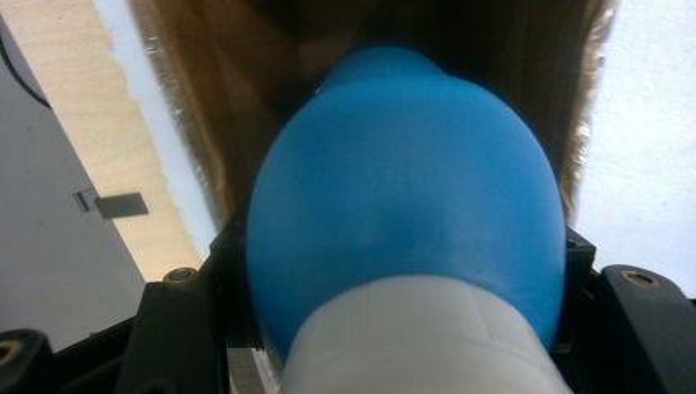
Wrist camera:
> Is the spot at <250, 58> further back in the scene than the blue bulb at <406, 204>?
Yes
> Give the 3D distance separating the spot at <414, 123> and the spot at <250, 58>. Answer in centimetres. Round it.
9 cm
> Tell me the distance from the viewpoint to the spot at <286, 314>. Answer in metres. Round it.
0.07 m
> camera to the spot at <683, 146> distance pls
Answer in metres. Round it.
0.24 m
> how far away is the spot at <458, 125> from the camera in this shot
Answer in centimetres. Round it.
7 cm
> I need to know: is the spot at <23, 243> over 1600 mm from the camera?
No
